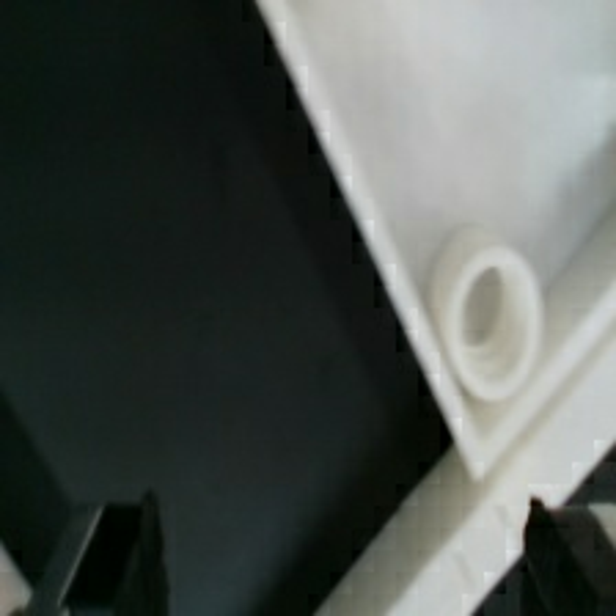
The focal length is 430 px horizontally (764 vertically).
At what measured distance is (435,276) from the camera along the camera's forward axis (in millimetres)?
179

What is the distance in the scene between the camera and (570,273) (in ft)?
0.579

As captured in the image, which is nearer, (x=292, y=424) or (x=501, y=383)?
(x=501, y=383)

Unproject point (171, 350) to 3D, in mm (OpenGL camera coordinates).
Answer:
(-61, -12, -187)

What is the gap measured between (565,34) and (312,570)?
0.167 meters

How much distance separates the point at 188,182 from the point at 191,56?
0.091 feet

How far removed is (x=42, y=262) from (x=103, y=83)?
0.050 metres

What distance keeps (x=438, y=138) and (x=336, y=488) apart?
0.096m

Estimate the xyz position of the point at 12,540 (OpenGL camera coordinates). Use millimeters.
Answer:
(-138, -62, -200)

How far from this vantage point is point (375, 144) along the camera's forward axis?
0.175 meters

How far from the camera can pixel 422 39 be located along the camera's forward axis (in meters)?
0.169

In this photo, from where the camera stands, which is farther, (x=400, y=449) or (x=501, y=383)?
(x=400, y=449)

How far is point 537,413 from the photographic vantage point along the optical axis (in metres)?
0.169

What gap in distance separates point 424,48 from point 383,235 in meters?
0.049

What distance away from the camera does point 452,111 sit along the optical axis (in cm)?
17.3

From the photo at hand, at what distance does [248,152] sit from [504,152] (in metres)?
0.103

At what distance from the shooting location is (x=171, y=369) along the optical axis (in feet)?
0.619

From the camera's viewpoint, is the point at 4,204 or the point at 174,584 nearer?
the point at 4,204

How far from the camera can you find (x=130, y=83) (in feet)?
0.559

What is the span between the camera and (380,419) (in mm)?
193

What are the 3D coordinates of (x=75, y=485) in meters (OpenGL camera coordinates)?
(-0.107, -0.046, -0.196)
